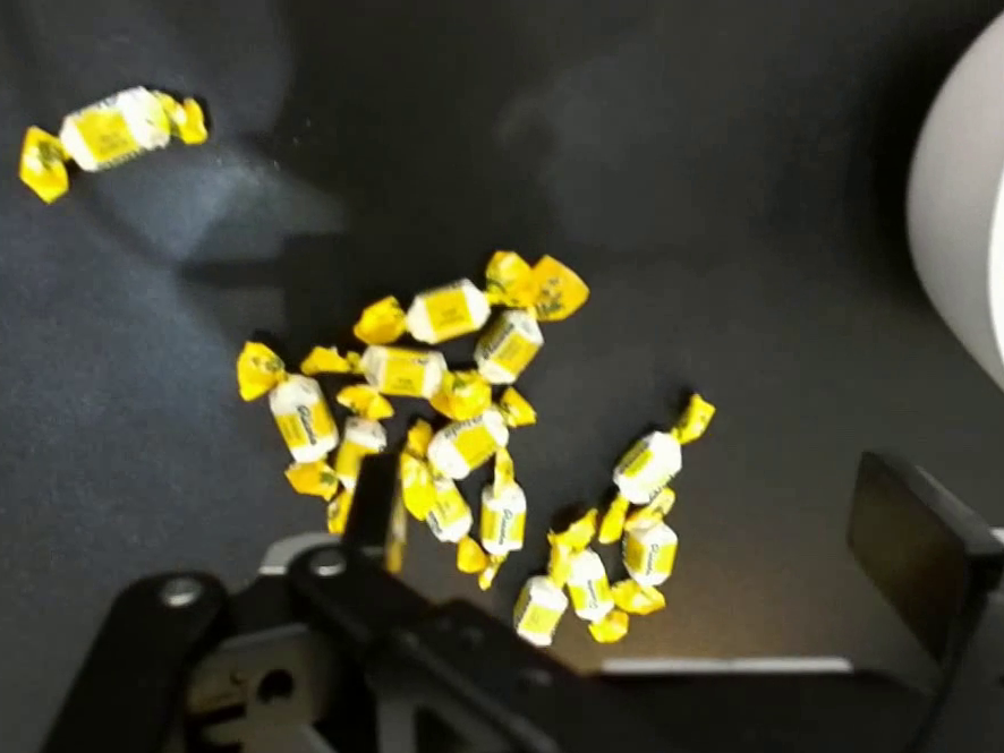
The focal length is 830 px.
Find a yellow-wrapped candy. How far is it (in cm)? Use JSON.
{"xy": [647, 467], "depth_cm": 28.8}
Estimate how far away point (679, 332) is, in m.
0.287
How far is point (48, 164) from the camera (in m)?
0.225
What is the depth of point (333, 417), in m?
0.273
